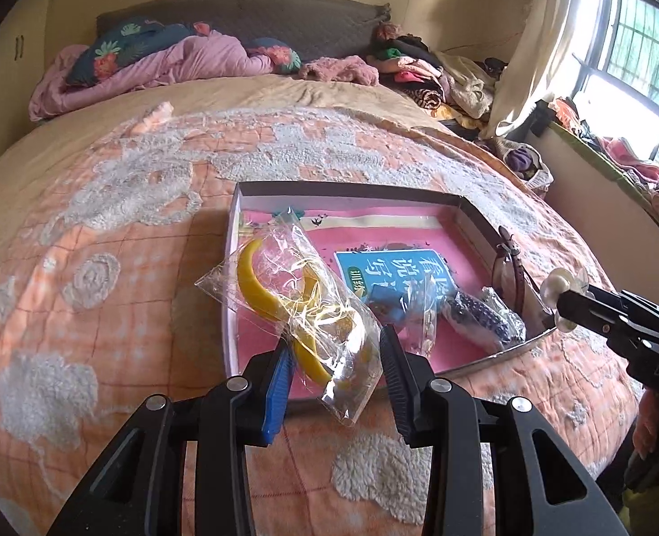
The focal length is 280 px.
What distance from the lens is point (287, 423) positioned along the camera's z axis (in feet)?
0.516

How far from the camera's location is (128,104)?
697 millimetres

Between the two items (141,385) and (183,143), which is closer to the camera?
(141,385)

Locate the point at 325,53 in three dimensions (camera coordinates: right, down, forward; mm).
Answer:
(-42, -1453, 1468)

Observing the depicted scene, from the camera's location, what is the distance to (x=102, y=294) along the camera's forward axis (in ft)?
0.633

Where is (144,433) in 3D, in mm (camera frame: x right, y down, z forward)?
(-52, 46, 53)

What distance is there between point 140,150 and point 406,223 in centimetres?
47.5

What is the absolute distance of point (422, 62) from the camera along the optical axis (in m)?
1.232

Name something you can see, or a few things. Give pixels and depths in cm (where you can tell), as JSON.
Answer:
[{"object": "grey box", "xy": [350, 187], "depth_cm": 31.4}, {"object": "window", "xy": [643, 60]}]

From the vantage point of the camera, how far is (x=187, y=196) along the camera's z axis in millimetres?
306

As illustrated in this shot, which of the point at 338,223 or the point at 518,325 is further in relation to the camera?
the point at 338,223

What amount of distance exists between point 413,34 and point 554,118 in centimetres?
121.9

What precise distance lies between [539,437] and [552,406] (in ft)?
0.764

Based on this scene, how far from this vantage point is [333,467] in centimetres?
14.2

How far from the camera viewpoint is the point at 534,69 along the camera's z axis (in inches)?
39.07

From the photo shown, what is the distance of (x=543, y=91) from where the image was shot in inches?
43.03

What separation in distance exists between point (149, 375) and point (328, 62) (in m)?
1.496
